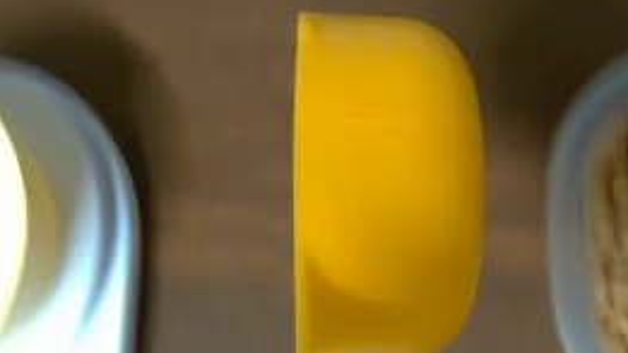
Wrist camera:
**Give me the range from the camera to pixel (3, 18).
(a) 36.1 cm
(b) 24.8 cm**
(a) 36.1 cm

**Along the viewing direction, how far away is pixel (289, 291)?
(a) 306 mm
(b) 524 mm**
(a) 306 mm

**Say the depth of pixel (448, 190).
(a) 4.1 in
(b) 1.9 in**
(a) 4.1 in

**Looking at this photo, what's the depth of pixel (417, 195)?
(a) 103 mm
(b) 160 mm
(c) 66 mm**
(a) 103 mm

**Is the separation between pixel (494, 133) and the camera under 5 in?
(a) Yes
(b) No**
(b) No

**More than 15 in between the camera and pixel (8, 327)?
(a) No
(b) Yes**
(a) No

